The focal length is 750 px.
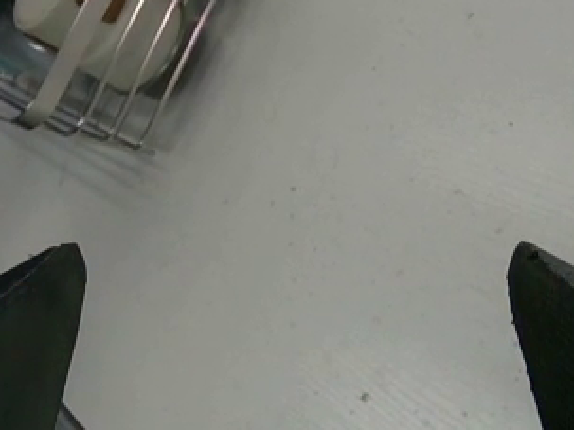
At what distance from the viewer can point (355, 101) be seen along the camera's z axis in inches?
15.96

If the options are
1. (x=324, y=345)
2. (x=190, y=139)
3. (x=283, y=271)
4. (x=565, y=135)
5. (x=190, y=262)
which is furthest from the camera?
(x=190, y=139)

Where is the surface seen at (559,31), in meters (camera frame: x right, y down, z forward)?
(0.127, -0.085, 0.338)

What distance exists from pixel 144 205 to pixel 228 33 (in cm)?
12.7

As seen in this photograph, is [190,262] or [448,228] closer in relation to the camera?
[448,228]

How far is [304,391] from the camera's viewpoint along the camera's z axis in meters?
0.373

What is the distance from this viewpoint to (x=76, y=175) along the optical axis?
1.821 ft

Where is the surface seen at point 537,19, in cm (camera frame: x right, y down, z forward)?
(12.0, -9.3, 34.7)

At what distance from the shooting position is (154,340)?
0.450 meters

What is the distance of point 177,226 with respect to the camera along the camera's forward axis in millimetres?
467

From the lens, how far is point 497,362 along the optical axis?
0.315 m

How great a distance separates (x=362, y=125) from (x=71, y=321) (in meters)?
0.278

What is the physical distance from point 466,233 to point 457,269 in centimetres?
1.7

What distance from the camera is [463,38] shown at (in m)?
0.371

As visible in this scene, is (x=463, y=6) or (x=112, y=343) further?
(x=112, y=343)

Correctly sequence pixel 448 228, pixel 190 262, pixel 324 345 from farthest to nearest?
pixel 190 262, pixel 324 345, pixel 448 228

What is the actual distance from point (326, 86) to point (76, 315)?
11.84 inches

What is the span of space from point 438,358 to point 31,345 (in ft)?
0.793

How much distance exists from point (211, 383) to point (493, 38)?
0.766 ft

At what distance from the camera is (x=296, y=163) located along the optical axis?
41.9 centimetres

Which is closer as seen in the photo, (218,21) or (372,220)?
(372,220)

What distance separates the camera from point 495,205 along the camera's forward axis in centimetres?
33.5

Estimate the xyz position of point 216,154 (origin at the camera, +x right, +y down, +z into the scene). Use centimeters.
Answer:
(-4.3, -3.8, 46.3)
